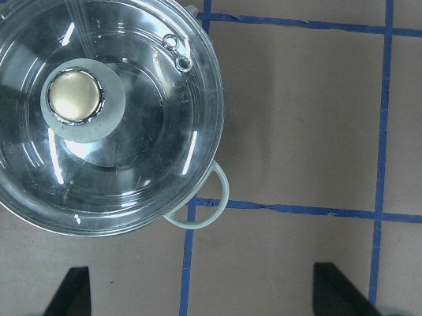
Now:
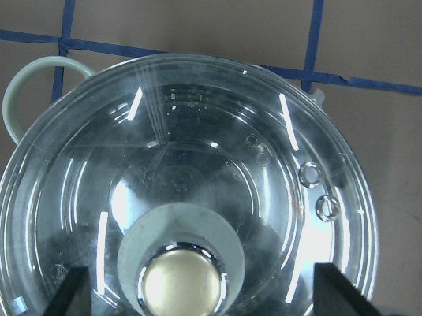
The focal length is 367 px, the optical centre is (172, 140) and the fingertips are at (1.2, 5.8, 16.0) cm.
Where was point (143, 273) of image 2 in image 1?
[51, 86]
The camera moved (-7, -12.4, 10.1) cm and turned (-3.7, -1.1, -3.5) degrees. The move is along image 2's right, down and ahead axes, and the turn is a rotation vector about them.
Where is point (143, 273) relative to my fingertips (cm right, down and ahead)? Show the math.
Same point in image 1: (51, 86)
Lens distortion: small
Corrected for the turn = (51, 86) rotated by (3.7, 1.1, 3.5) degrees = (62, 55)
Disparity in y = 55 - 273 = -218 px
Pixels from centre = 55 - 140 = -85 px
Depth = (focal length · move down - pixels from centre · move ahead) / disparity = (367 · (-12.4) - (-85) · 10.1) / (-218) = (-4550.8 - (-858.5)) / (-218) = -3692.3 / (-218) = 16.9 cm
Right of the camera = (x - centre x) · depth / focal length = (143 - 172) · 16.9 / 367 = -1.3 cm
Down from the camera = (y - centre y) · depth / focal length = (273 - 140) · 16.9 / 367 = 6.1 cm
From the fingertips = (right, down, depth) - fingertips = (-1.3, 6.1, 16.9) - (1.2, 5.8, 16.0) = (-2.5, 0.3, 0.9) cm
Would closing now pinch that exact spot? maybe
